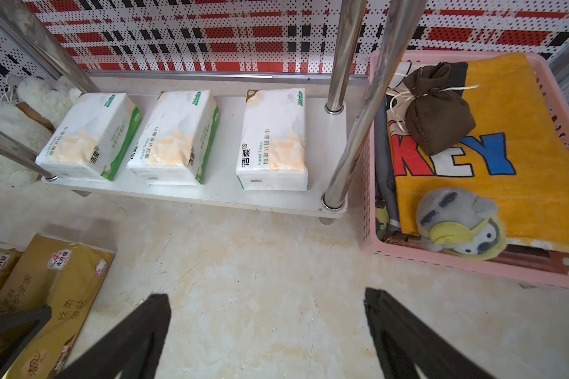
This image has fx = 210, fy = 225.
Q1. which way in the cam pic up or down so the jaws face the brown pouch seen at (437, 113)
A1. It's up.

Q2. So is the brown pouch seen at (437, 113) left of the fingers, or right of them?
A2. Right.

Q3. Find the distance between the grey plush seen at (457, 217) and the camera.
A3. 0.217 metres or so.

Q4. How far off are the gripper fingertips from the yellow towel seen at (503, 198)?
A4. 0.331 metres, roughly.

Q5. quick check: the grey plush seen at (457, 217) left or right of the tool tip
A5. For the grey plush seen at (457, 217), it's right.

